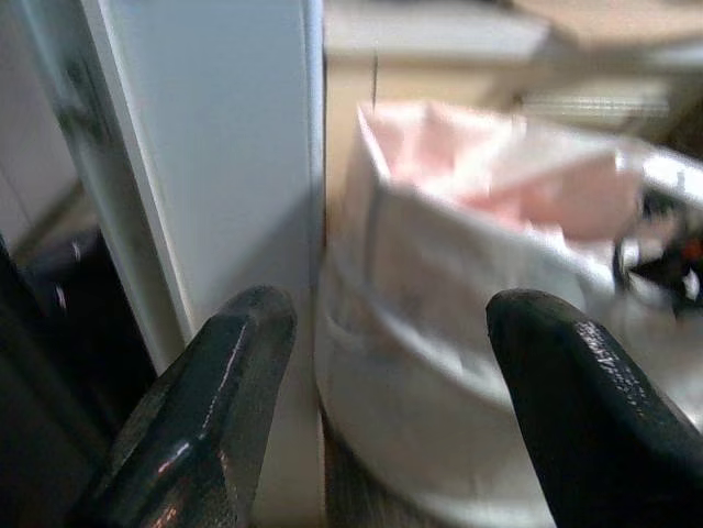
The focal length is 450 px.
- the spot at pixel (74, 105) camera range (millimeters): 316
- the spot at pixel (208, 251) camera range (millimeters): 424
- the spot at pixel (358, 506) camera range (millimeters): 464
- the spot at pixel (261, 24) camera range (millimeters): 303
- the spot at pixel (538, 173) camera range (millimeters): 552
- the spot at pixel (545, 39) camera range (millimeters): 534
